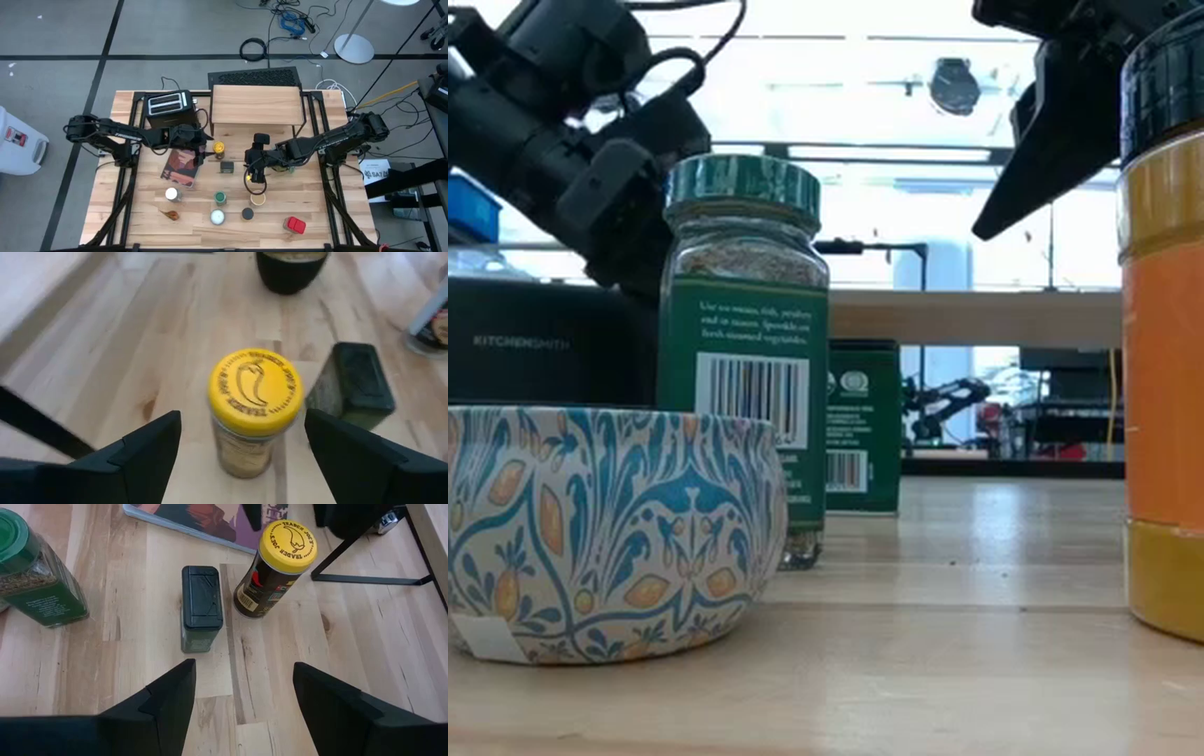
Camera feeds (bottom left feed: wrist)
### Relative to the gripper's current aim, how far over and up or down is the black-topped tin at x=199, y=608 in centimeters?
left 3.1cm; up 1.0cm

### Work out how far the black-topped tin at x=199, y=608 is from the camera's viewpoint. Use centimeters.
18.1cm

